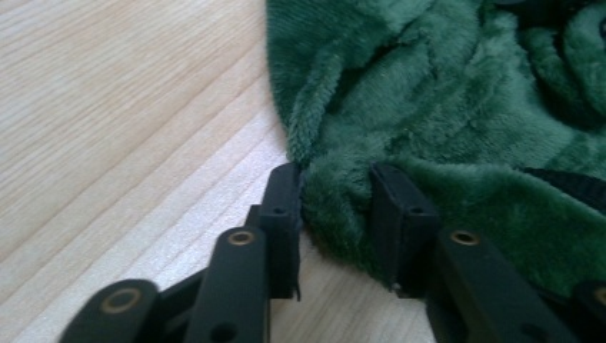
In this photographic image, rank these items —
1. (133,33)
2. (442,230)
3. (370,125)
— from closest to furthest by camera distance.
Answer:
(442,230) → (370,125) → (133,33)

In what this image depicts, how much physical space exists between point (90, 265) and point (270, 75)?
0.089m

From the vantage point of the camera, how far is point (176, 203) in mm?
109

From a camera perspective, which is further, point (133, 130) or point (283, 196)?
point (133, 130)

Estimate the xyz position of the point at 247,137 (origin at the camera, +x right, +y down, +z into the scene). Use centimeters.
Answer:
(-2.1, -1.3, 11.7)

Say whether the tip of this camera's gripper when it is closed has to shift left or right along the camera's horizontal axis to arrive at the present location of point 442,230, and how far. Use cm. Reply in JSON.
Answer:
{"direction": "right", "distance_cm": 2.2}

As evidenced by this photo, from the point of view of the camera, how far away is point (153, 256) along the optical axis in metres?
0.103

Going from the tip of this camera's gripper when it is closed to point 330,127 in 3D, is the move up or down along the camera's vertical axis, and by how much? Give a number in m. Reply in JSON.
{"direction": "up", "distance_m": 0.022}

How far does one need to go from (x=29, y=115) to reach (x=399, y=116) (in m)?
0.131

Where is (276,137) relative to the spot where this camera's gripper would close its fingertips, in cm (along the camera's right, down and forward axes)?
(-2.0, -2.0, 0.4)

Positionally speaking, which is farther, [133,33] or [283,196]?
[133,33]

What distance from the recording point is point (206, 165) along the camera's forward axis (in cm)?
11.3

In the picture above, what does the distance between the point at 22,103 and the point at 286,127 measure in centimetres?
9.7

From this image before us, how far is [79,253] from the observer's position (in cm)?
10.1

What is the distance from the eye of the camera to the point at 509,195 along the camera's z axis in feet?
0.287

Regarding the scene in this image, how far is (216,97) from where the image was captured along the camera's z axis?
12.0 cm

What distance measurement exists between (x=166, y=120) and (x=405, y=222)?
3.63 inches

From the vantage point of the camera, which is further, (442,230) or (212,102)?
(212,102)

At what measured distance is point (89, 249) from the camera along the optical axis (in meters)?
0.102

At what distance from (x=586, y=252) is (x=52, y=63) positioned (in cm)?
18.4

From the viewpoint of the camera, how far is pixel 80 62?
0.388 ft

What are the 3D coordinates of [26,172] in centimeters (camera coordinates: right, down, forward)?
(-9.5, 0.0, 10.6)

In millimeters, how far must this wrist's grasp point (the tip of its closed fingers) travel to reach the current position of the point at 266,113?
39

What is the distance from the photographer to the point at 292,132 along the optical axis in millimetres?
99

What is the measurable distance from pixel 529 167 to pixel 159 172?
12.4 cm

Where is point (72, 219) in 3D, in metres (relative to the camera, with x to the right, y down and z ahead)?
(-0.078, 0.016, 0.104)

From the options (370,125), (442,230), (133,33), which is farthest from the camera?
(133,33)
